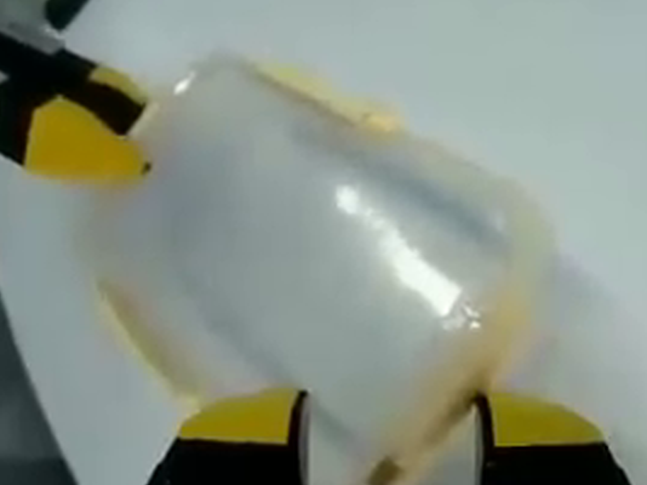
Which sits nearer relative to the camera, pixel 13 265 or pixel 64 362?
pixel 64 362

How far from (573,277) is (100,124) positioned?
7.59 inches

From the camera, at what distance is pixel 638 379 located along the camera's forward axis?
0.520 feet

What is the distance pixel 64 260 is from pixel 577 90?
0.352 m

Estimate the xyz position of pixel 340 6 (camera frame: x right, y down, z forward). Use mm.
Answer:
(8, -144, 292)

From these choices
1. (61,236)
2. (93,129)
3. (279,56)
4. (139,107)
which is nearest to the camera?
(93,129)

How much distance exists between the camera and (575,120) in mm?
199

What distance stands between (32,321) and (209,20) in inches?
10.62

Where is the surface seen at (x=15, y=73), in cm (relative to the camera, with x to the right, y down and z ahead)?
(-15.4, -7.4, 21.0)

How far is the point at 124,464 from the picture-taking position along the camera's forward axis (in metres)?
0.266

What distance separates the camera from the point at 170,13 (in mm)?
393

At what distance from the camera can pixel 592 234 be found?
7.20 inches

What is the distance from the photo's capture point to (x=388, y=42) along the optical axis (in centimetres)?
26.3

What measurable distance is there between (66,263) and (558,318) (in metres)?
0.324

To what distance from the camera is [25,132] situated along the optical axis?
169 mm

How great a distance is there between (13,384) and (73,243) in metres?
0.139

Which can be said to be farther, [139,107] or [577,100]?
[139,107]

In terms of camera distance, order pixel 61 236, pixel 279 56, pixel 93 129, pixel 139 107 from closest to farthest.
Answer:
pixel 93 129 < pixel 139 107 < pixel 279 56 < pixel 61 236

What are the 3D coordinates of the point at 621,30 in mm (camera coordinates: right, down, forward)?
(140, -96, 197)

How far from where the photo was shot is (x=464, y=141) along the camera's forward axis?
223 millimetres

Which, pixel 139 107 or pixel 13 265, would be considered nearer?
pixel 139 107

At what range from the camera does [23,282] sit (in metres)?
0.376

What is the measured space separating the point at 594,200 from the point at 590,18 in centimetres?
9.6
